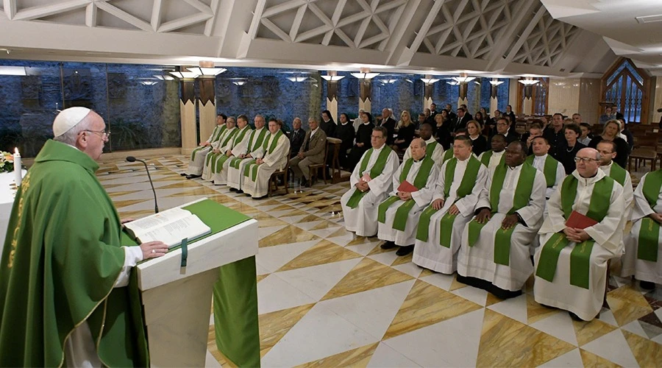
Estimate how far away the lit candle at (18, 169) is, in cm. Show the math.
Edge pixels: (16, 147), (18, 186)
True size ~ 35.3 cm
Size in the image = sqrt((18 - 16)**2 + (186 - 147)**2) = 39 px
Focal length ~ 500 px
Depth = focal length * true size / size in the image = 500 * 35.3 / 39 = 452.6 cm
